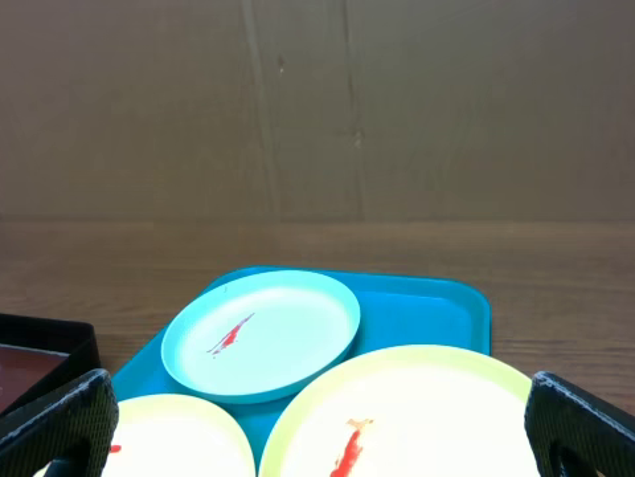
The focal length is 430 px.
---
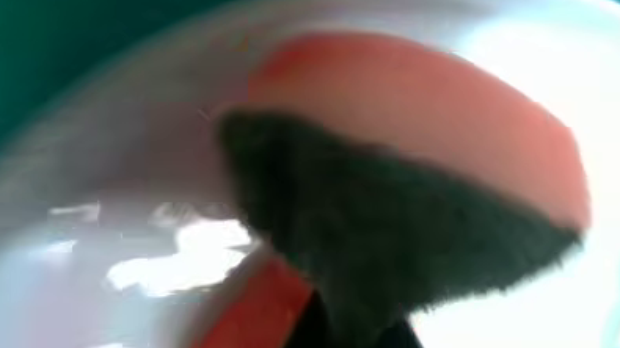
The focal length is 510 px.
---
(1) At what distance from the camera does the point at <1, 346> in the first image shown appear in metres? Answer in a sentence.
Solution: The point at <1, 346> in the first image shown has a depth from the camera of 0.460 metres.
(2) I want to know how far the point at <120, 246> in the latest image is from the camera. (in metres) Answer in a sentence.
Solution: The camera sees the point at <120, 246> in the latest image at a depth of 0.104 metres.
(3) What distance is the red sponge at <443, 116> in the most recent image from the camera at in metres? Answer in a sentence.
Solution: The red sponge at <443, 116> in the most recent image is at a depth of 0.104 metres.
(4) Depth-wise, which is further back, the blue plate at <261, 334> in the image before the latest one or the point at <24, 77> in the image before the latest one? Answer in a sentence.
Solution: Of the blue plate at <261, 334> in the image before the latest one and the point at <24, 77> in the image before the latest one, the camera is farther from the point at <24, 77> in the image before the latest one.
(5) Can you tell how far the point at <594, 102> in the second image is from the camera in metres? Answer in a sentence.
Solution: The distance from the camera to the point at <594, 102> in the second image is 0.111 metres.
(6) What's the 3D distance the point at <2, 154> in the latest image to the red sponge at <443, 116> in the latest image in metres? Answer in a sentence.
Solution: The point at <2, 154> in the latest image and the red sponge at <443, 116> in the latest image sit about 0.084 metres from each other.
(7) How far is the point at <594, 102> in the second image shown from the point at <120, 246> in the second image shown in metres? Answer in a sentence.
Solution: Taking depth into account, the point at <594, 102> in the second image shown and the point at <120, 246> in the second image shown are 0.106 metres apart.
